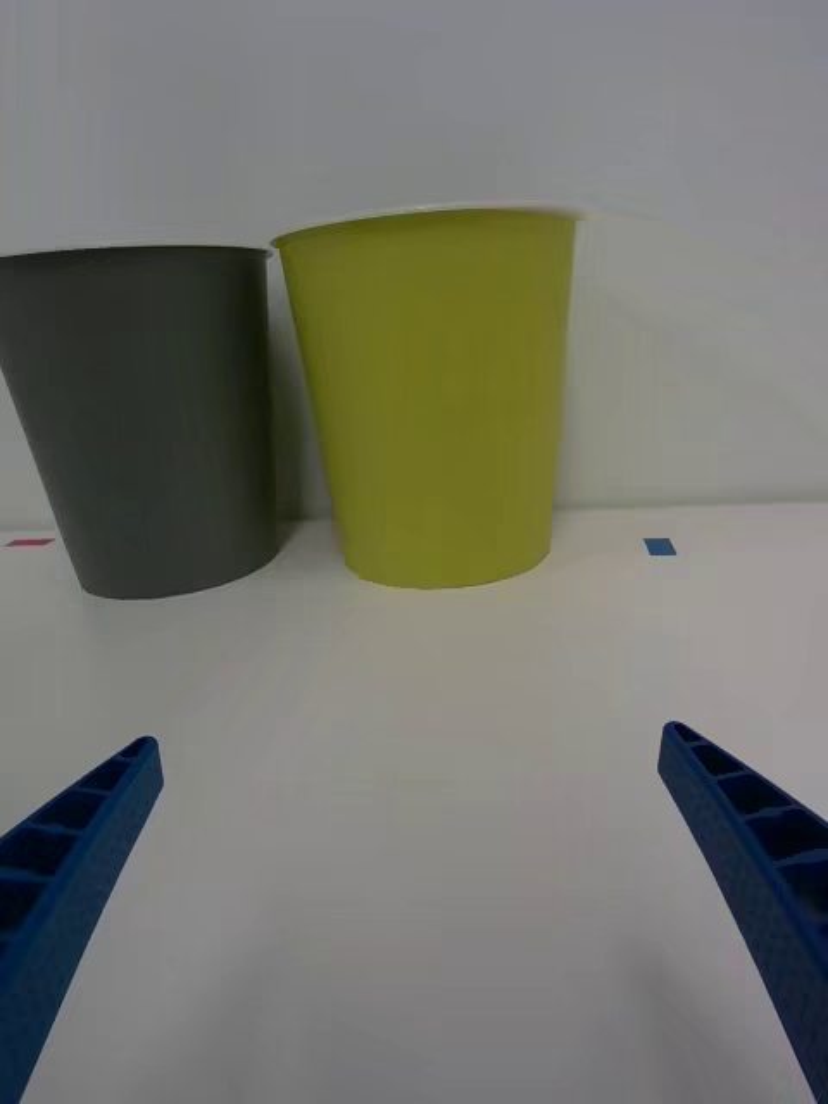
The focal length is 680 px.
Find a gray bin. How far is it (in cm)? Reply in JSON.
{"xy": [145, 411], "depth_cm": 43.3}
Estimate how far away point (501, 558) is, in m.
0.46
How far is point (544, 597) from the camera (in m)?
0.43
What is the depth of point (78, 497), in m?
0.46
